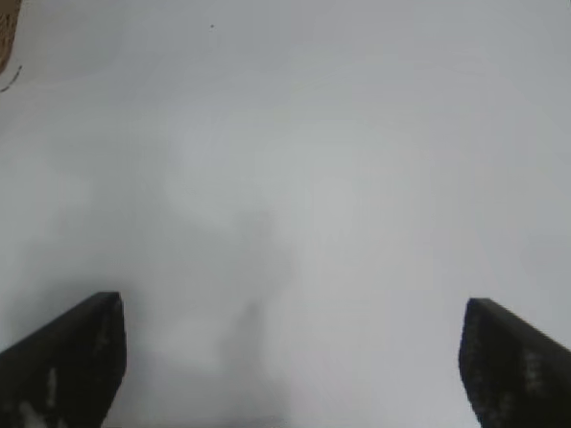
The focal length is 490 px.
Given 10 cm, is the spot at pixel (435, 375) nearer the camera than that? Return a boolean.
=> False
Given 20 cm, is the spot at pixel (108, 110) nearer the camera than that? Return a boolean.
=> False
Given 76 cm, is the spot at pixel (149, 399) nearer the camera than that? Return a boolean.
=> True
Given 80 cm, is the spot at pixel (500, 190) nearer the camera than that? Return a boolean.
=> True
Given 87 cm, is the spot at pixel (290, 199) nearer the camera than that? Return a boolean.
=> True
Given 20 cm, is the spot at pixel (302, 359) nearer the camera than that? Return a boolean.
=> False
